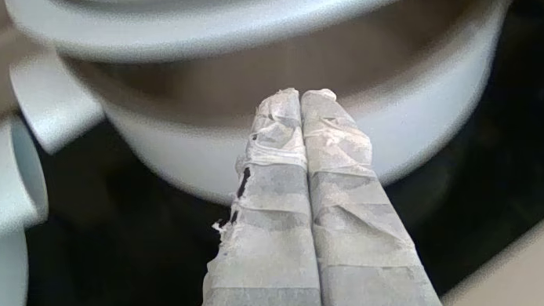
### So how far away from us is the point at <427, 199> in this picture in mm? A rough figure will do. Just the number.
349

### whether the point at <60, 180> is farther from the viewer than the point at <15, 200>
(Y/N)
Y

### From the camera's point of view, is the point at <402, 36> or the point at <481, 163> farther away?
point at <402, 36>

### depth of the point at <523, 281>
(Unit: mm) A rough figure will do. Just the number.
311

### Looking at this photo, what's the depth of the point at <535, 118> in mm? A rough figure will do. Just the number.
375

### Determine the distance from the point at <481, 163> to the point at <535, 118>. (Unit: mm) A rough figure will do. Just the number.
58

